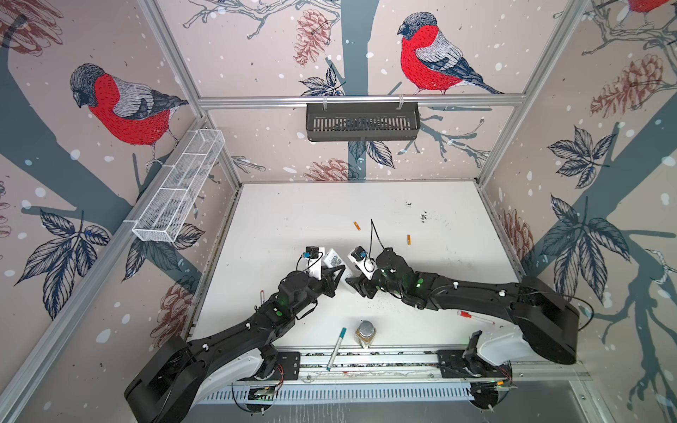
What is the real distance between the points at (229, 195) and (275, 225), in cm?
34.6
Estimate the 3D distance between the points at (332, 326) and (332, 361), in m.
0.100
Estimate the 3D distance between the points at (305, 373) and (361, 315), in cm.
23.1
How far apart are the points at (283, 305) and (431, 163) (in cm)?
93.0
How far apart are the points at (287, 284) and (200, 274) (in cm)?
57.5
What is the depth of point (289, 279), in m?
0.632
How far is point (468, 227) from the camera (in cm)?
106.9
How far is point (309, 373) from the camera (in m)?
0.736
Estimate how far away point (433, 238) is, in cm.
104.2
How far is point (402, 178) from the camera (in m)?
1.281
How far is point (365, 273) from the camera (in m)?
0.718
